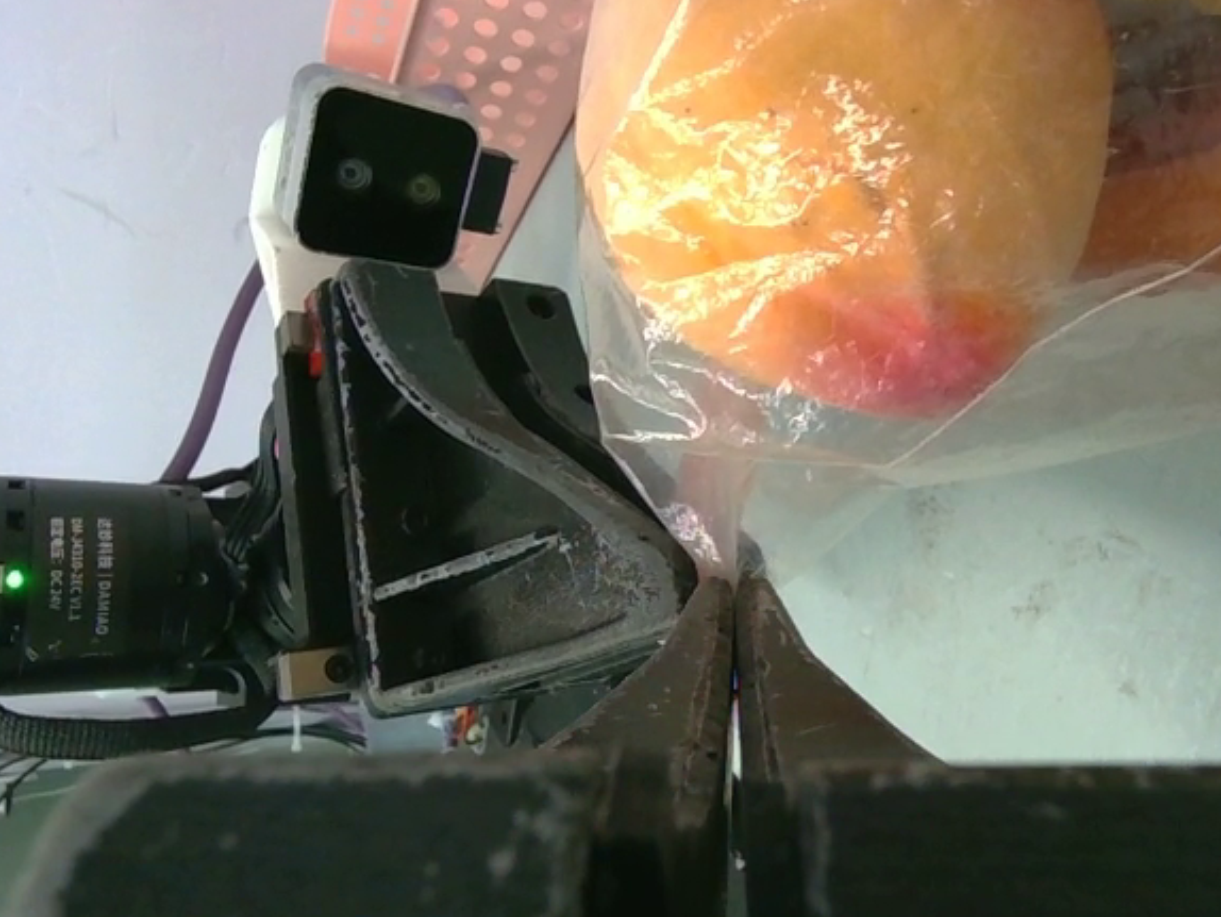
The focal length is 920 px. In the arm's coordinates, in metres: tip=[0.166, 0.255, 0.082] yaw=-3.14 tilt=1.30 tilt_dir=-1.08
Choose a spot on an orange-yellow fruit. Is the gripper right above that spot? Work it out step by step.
Orange-yellow fruit: at (845, 164)
Going straight down, the gripper lands at: (1059, 600)
Gap right in the picture ≈ 0.041 m (measured parallel to the ground, though from here the point appears left of the landing spot)
Gap up in the picture ≈ 0.055 m
Picture right, in the arm's axes = (cos(yaw), sin(yaw)) = (cos(-3.14), sin(-3.14)) = (-1.000, -0.002)
Picture up, in the arm's axes = (-sin(yaw), cos(yaw)) = (0.002, -1.000)
Move = gap right * picture right + gap up * picture up = 0.041 * (-1.000, -0.002) + 0.055 * (0.002, -1.000) = (-0.041, -0.055) m
Target = tip + move = (0.166, 0.255) + (-0.041, -0.055) = (0.125, 0.200) m
Length of the move = sqrt((-0.041)^2 + (-0.055)^2) = 0.069 m
Lined up (within 0.02 m)? 0.069 >= 0.02, so no
